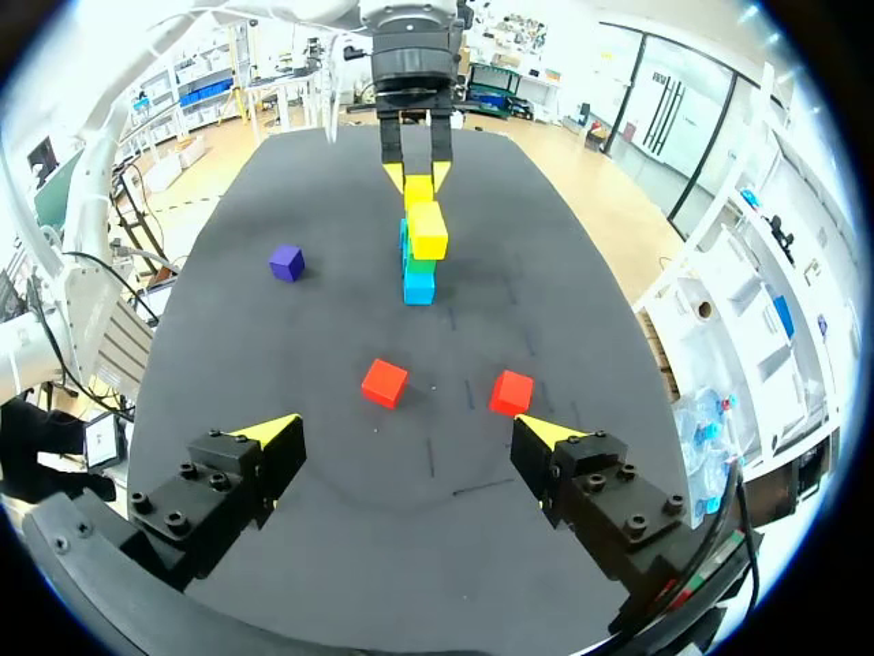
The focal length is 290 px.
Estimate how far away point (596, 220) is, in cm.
195.8
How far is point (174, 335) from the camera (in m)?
0.263
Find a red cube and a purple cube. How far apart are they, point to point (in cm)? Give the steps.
Red cube: at (384, 383), depth ≈ 23.7 cm
Purple cube: at (287, 263), depth ≈ 30.1 cm
Offset in the image plane ≈ 16.8 cm
Depth offset = 30.1 - 23.7 = 6.4 cm
Straight-line distance = √(offset in the image plane² + depth offset²) = √(16.8² + 6.4²) = 18.0 cm
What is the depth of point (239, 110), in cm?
264.3
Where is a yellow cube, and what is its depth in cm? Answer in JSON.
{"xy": [429, 238], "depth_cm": 25.7}
